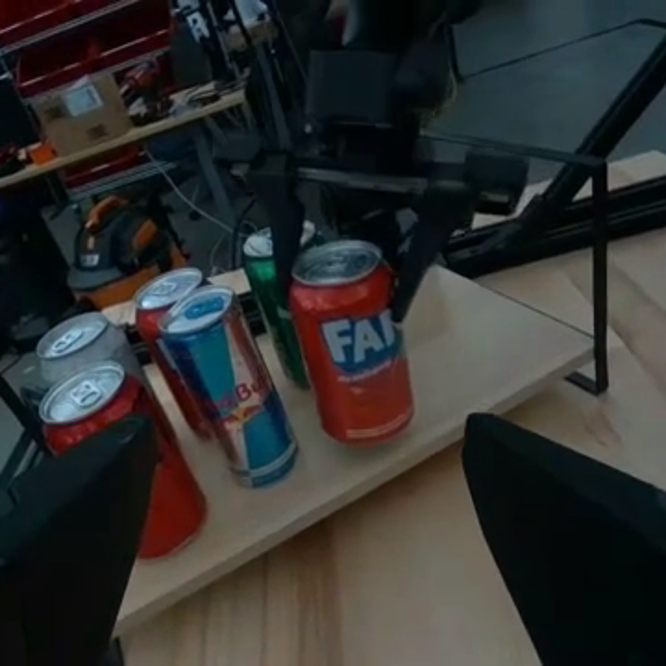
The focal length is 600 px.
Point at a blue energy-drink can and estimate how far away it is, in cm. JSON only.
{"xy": [206, 341], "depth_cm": 35.9}
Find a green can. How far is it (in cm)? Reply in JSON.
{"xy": [276, 330], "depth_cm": 46.1}
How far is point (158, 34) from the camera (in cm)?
338.5
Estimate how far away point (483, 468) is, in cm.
9.9
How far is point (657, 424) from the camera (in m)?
0.408
